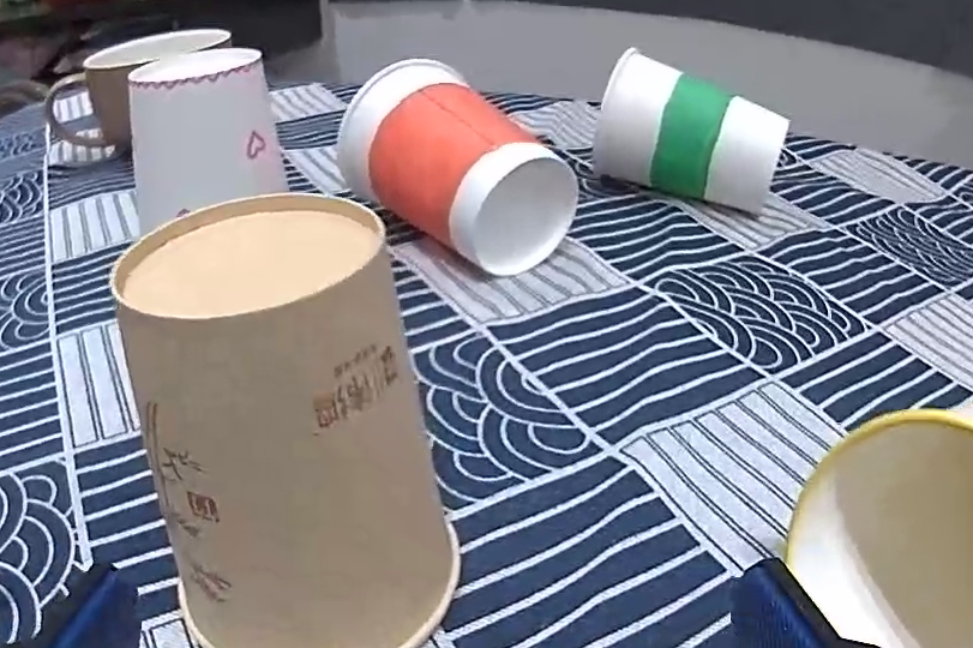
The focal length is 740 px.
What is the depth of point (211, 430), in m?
0.120
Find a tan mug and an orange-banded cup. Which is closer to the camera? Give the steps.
Tan mug: pixel (104, 76), depth ≈ 40.1 cm
Orange-banded cup: pixel (418, 147), depth ≈ 28.9 cm
Comparison: 28.9 < 40.1
Closer to the camera: orange-banded cup
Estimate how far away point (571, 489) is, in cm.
20.2
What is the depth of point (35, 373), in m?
0.251
